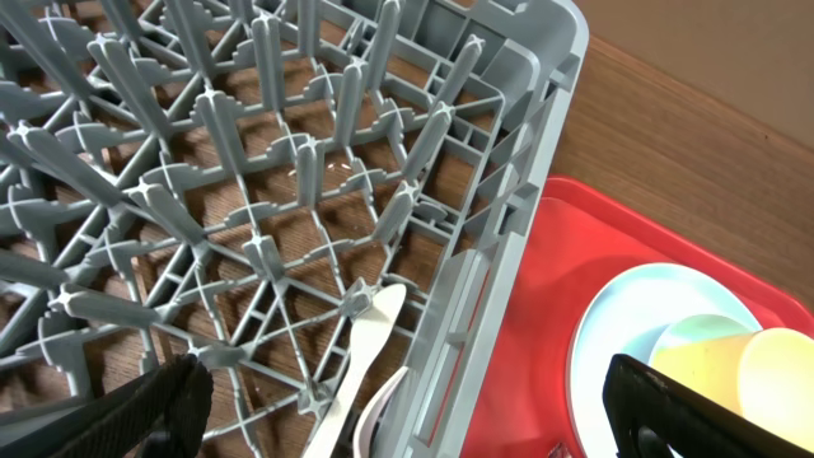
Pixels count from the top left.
If you cropped inward from the right edge of this photo, which would be cut off first, the spoon seen at 374,323 or the yellow cup seen at 751,369? The yellow cup.
If the arm must stay on the far side of the yellow cup seen at 751,369 from the spoon seen at 374,323, which side of the yellow cup seen at 751,369 should it be on, left or right? Right.
